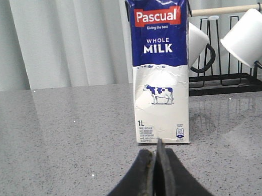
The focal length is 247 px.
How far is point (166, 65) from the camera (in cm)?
30.9
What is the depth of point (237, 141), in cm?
34.7
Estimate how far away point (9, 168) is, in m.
0.324
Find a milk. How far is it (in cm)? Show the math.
Pixel: (160, 75)
Edges: (132, 73), (188, 69)
Size in pixels = √((188 − 132)² + (73 − 69)²) = 56 px
Actual size ≈ 7.1 cm
Distance from the camera = focal length × actual size ÷ size in pixels = 247 × 7.1 ÷ 56 = 31.3 cm
